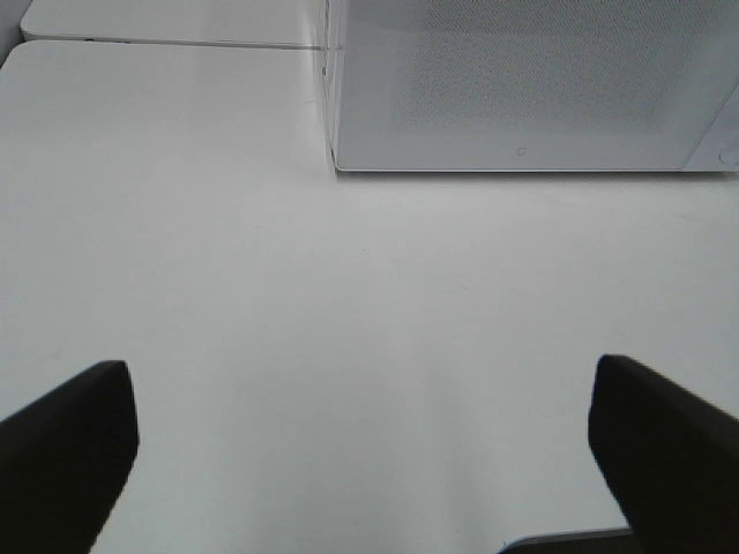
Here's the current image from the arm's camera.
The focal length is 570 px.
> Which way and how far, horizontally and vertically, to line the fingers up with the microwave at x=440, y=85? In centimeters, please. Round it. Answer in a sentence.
Move the gripper 6 cm right and 3 cm up.
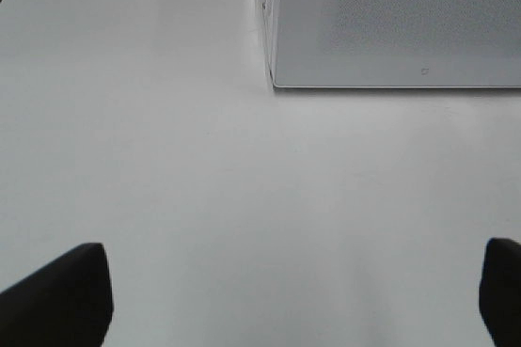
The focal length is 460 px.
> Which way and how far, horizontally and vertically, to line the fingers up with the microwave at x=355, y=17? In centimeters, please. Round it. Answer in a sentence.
Move the gripper 6 cm right and 4 cm up.
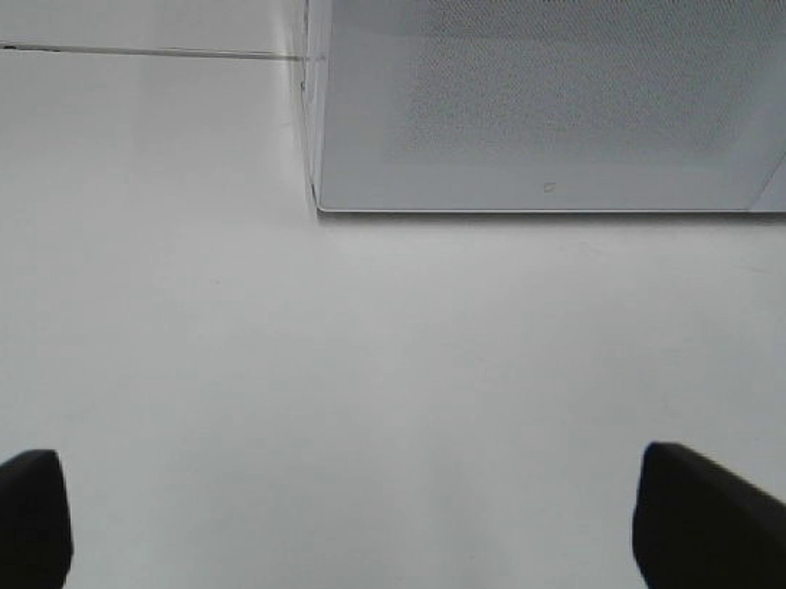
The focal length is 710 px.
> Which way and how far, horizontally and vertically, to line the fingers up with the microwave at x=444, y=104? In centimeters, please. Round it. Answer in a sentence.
Move the gripper 6 cm right and 4 cm up.
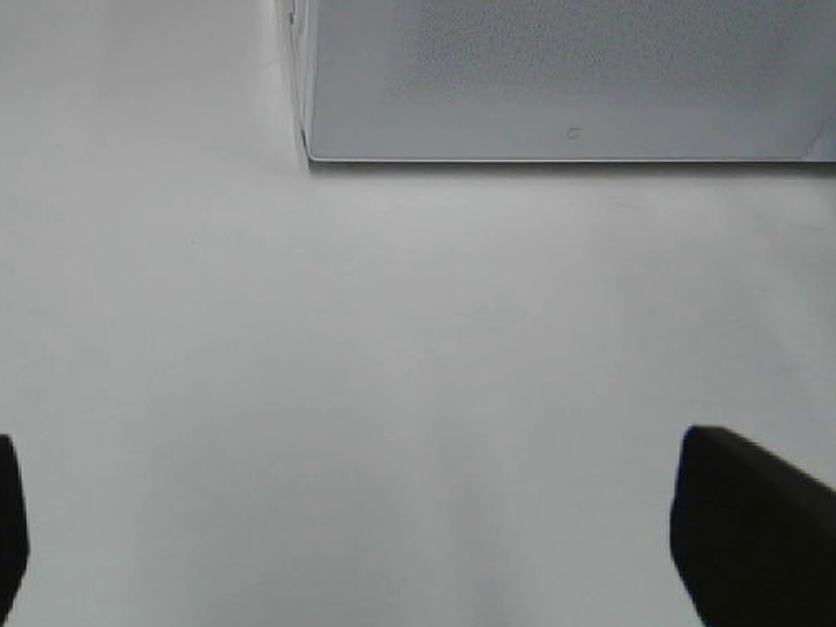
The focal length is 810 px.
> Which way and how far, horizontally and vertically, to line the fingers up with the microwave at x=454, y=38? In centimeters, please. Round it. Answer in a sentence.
Move the gripper 6 cm right and 4 cm up.
